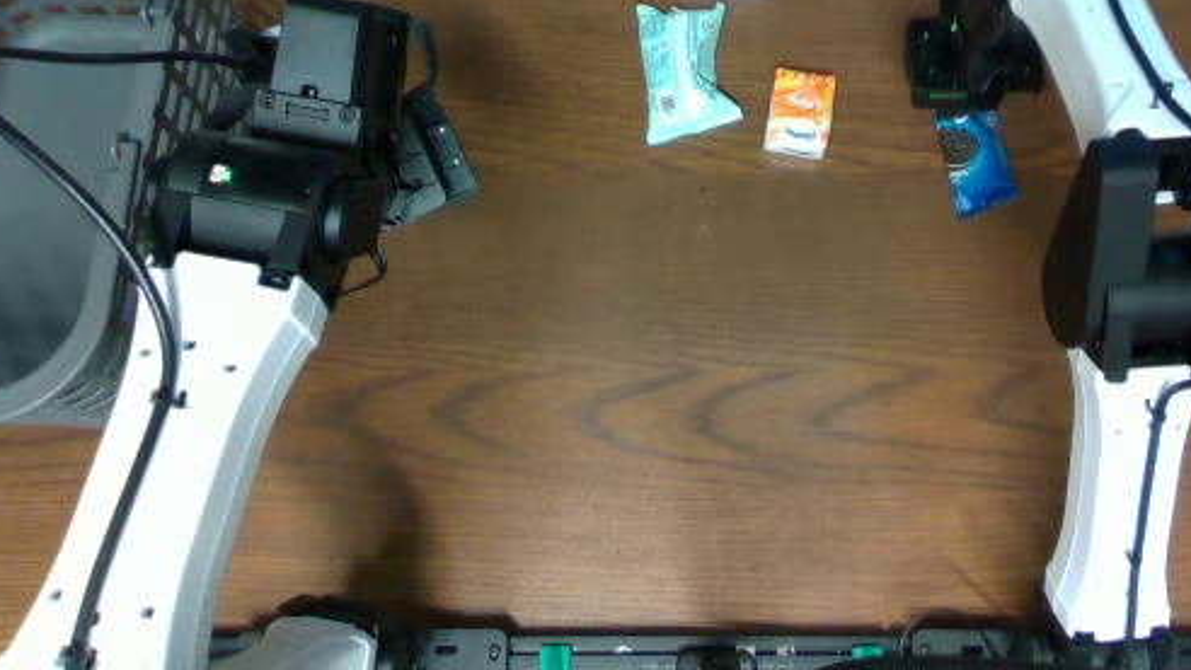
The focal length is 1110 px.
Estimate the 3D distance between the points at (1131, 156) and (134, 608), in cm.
48.4
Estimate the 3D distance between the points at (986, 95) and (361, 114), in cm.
53.5
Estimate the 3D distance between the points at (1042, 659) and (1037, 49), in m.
0.45
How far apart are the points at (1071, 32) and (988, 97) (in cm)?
23.8
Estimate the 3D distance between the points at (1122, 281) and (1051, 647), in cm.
27.3
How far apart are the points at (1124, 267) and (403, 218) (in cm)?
39.5
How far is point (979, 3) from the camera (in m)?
0.77
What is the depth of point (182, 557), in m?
0.41
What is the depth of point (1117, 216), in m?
0.55
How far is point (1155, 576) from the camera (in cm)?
65.8
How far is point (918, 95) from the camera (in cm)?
85.4
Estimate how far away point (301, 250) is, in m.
0.45
